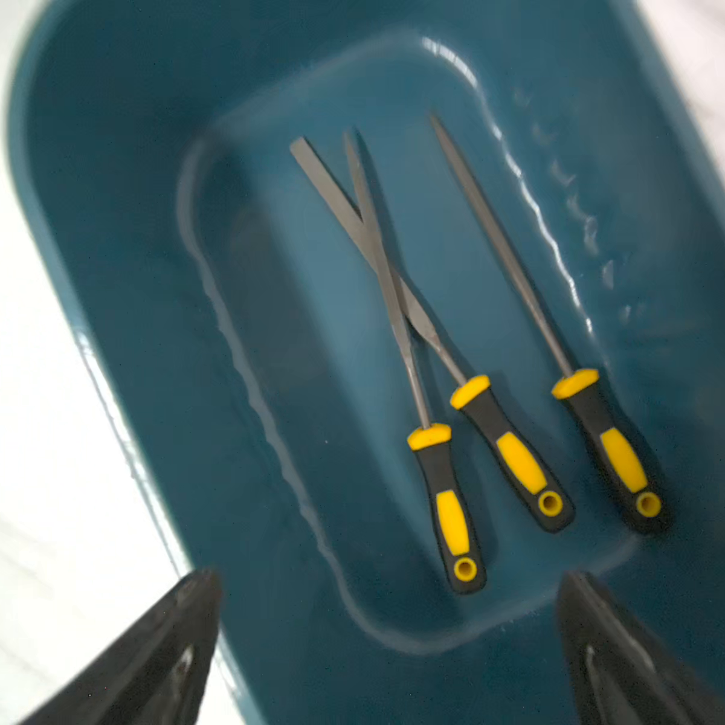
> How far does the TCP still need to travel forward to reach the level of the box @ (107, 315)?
That'd be 4.5 cm.
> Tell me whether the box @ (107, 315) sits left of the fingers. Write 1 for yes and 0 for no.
1
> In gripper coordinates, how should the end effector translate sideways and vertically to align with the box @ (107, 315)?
Move the gripper 8.2 cm left and 4.8 cm up.
